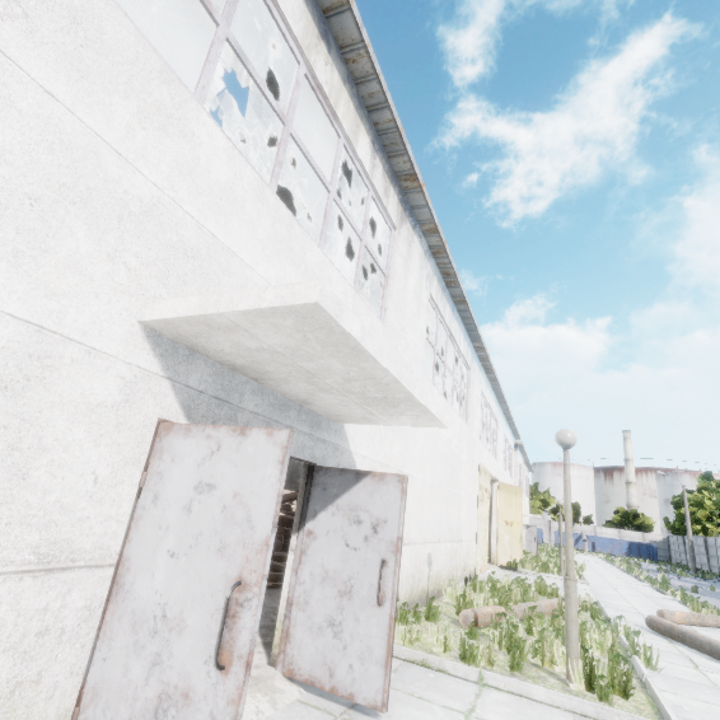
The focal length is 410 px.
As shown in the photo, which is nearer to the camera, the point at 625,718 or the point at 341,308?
the point at 341,308

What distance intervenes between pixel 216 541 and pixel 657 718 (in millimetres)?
5875

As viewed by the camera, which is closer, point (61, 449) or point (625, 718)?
point (61, 449)

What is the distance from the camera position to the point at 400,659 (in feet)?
17.9

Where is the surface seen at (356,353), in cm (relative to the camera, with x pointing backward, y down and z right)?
(-290, -5, -3)

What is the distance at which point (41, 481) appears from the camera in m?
2.29

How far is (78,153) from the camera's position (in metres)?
2.55

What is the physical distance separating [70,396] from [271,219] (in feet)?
8.81

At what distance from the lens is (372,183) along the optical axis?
273 inches

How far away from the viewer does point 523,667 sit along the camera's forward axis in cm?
570

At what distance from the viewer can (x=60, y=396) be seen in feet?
7.87

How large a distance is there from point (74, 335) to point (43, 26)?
5.98 feet

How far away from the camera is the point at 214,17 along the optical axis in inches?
148

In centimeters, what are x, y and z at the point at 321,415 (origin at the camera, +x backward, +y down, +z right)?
(-515, 71, -50)

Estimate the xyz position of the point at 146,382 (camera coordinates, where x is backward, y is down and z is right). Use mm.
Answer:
(-2927, 164, -1555)

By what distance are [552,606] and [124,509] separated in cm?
1057

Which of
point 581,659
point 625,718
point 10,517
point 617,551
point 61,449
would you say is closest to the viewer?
point 10,517

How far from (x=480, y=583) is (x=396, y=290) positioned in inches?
354

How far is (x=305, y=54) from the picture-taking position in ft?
16.7

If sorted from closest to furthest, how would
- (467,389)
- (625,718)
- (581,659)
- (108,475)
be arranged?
1. (108,475)
2. (625,718)
3. (581,659)
4. (467,389)

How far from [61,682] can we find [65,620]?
36cm

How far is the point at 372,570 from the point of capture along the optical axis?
167 inches

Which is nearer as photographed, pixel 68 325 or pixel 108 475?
pixel 68 325
